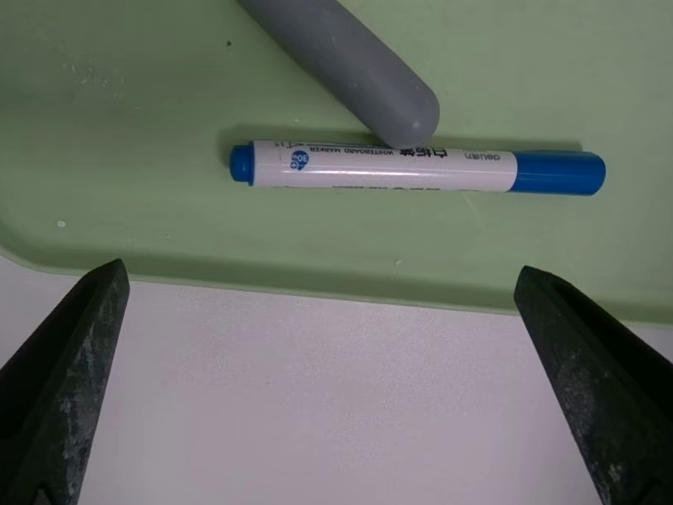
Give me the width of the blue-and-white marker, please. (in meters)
approx. 0.015 m
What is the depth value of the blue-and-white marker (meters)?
approx. 0.188 m
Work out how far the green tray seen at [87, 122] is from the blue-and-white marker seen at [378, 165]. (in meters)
approx. 0.104 m
